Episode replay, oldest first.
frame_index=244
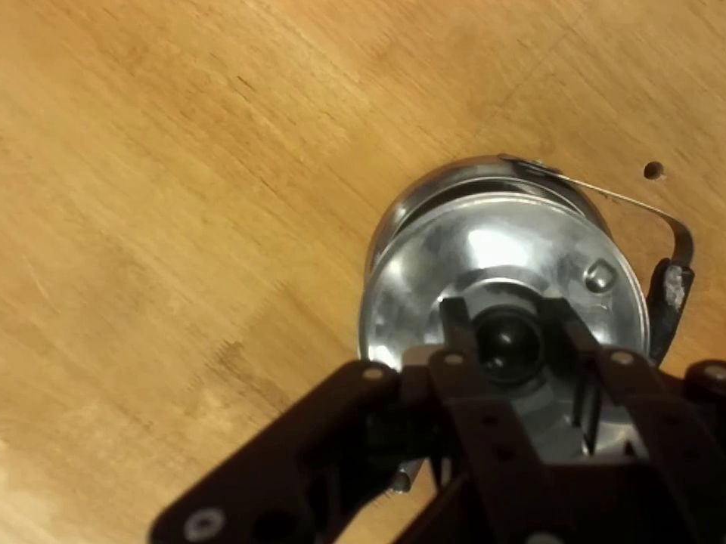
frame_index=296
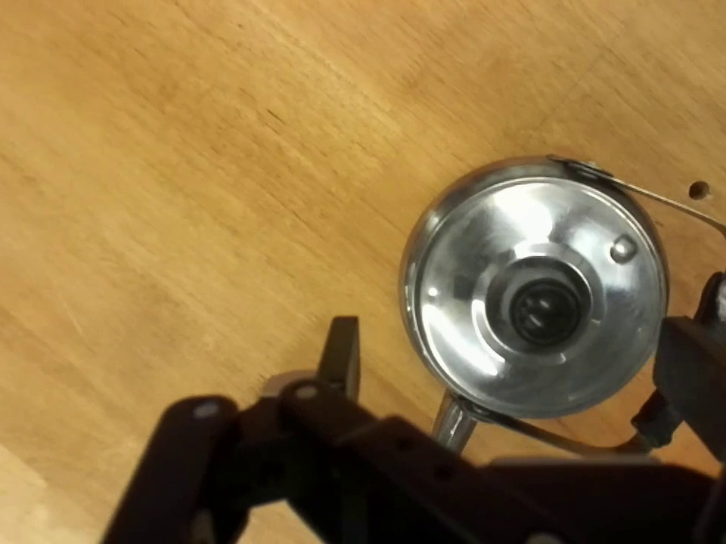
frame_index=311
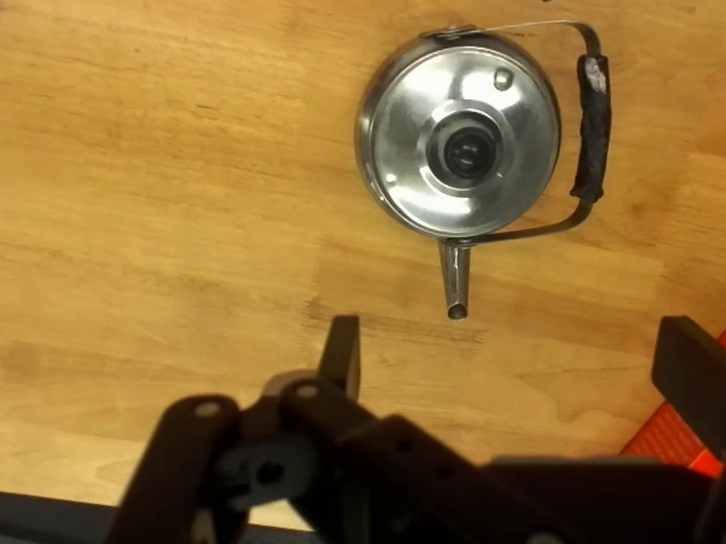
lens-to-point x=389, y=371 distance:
0.415m.
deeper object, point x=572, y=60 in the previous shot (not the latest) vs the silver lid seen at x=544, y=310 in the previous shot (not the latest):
Point x=572, y=60 in the previous shot (not the latest).
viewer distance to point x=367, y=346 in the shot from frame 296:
0.303m.
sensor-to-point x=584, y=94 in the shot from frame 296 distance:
0.261m.
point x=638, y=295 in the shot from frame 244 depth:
0.175m.
